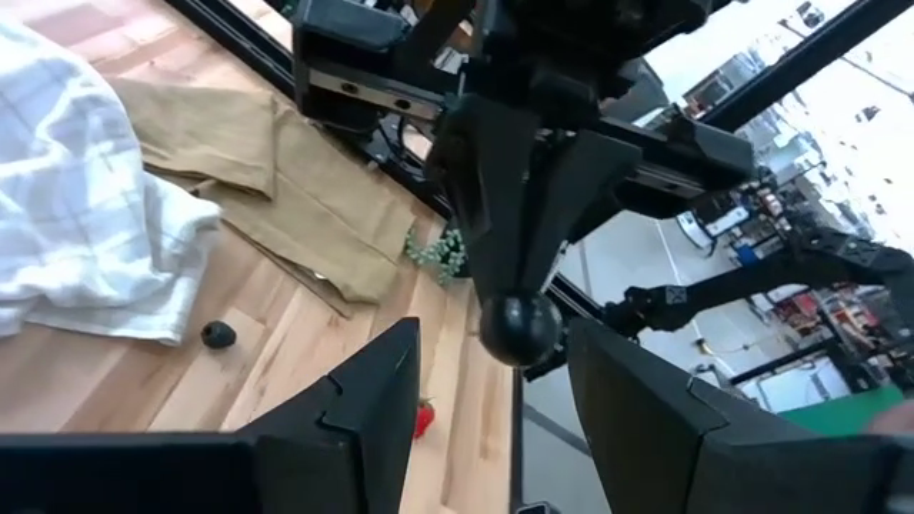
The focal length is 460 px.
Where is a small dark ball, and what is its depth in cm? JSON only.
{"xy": [521, 316], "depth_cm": 13.7}
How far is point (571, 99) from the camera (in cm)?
16.9
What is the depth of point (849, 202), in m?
4.38
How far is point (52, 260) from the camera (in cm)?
32.4
